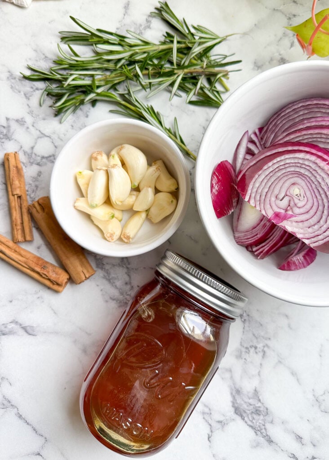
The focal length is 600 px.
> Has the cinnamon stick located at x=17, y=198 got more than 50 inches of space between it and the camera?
No
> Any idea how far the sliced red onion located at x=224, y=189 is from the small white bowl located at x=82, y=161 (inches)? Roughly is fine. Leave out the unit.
5
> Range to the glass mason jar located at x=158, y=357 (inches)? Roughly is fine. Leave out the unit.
18
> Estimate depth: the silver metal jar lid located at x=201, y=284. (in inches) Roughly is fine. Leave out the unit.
18
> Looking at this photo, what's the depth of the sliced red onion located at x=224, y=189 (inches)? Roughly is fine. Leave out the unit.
18
